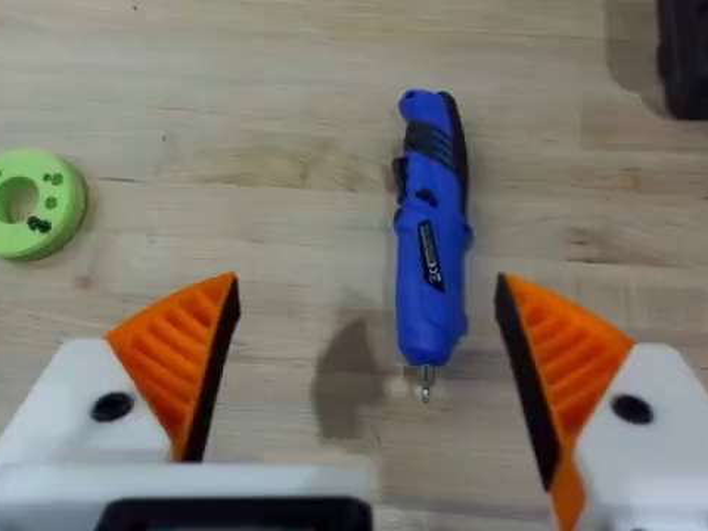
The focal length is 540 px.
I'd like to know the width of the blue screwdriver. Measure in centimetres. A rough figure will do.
roughly 5 cm
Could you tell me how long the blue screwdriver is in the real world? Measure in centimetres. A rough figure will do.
I'd say 20 cm.
